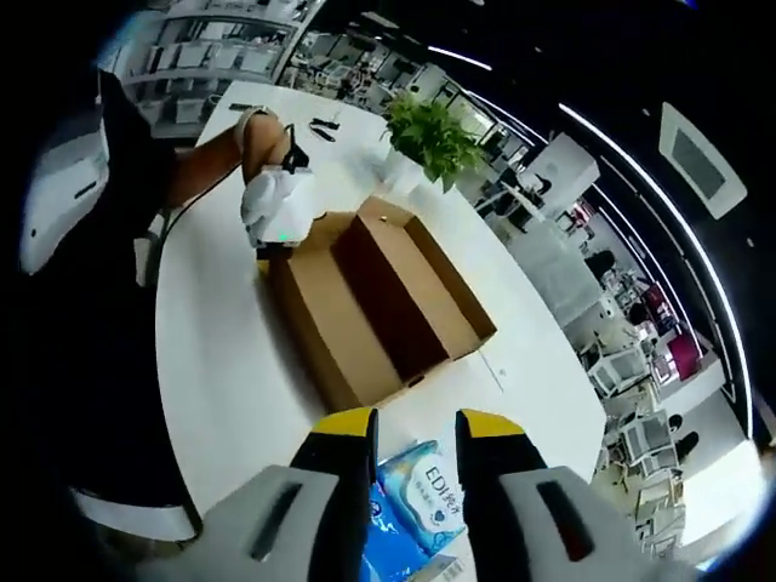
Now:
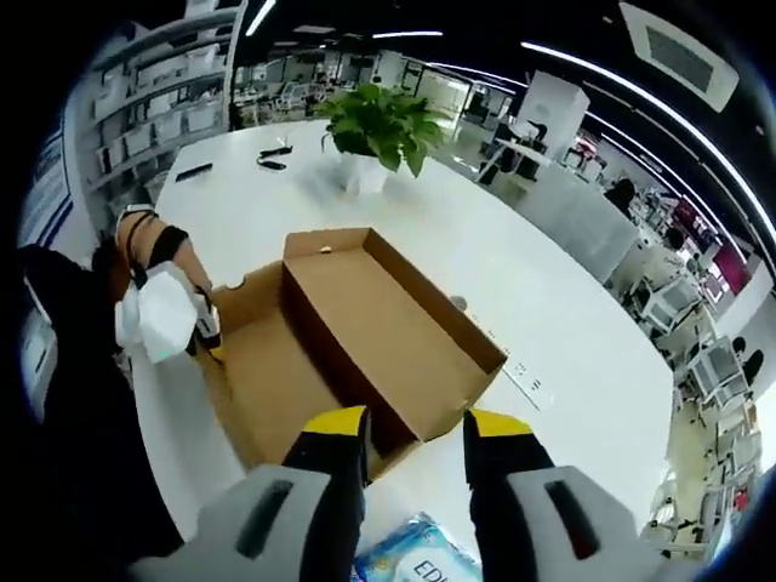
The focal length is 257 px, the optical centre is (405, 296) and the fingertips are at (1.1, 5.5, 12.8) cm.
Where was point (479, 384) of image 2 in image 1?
[476, 343]
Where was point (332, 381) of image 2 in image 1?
[370, 317]
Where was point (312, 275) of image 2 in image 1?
[377, 232]
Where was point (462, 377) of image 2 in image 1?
[465, 333]
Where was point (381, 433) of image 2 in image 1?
[405, 362]
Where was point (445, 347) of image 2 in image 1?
[455, 310]
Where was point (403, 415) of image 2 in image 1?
[438, 337]
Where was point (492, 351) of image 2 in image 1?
[487, 322]
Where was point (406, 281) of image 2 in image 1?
[434, 260]
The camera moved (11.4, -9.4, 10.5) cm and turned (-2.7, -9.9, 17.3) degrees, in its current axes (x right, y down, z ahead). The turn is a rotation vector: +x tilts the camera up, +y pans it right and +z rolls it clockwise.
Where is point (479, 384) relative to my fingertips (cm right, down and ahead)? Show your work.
Same point in image 1: (476, 343)
Lens distortion: small
Without the rotation = (476, 343) rotated by (2.7, 9.9, -17.3) degrees = (535, 302)
Disparity in y = 302 − 384 = -82 px
Pixels from centre = 302 − 296 = 6 px
Depth = (focal length × move down − pixels from centre × move ahead) ÷ disparity = (257 × (-9.4) − 6 × 10.5) ÷ (-82) = (-2415.8 − 63) ÷ (-82) = -2478.8 ÷ (-82) = 30.2 cm
Right of the camera ≈ 9.4 cm
Down from the camera ≈ 11.2 cm
Offset = (right, down, depth) − fingertips = (9.4, 11.2, 30.2) − (1.1, 5.5, 12.8) = (8.3, 5.7, 17.4) cm
If I closed now, would that point be between the fingertips? no
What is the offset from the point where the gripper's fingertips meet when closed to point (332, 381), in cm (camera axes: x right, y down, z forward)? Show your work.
Same point in image 1: (370, 317)
Lens distortion: small
Without the rotation = (370, 317) rotated by (2.7, 9.9, -17.3) degrees = (420, 308)
Disparity in x = 420 − 332 = 88 px
Pixels from centre = 420 − 405 = 15 px
Depth = (focal length × move right − pixels from centre × move ahead) ÷ disparity = (257 × 11.4 − 15 × 10.5) ÷ 88 = (2929.8 − 157.5) ÷ 88 = 2772.3 ÷ 88 = 31.5 cm
Right of the camera ≈ -9.6 cm
Down from the camera ≈ 11.2 cm
Offset = (right, down, depth) − fingertips = (-9.6, 11.2, 31.5) − (1.1, 5.5, 12.8) = (-10.7, 5.7, 18.7) cm
If I closed now, would that point be between the fingertips? no
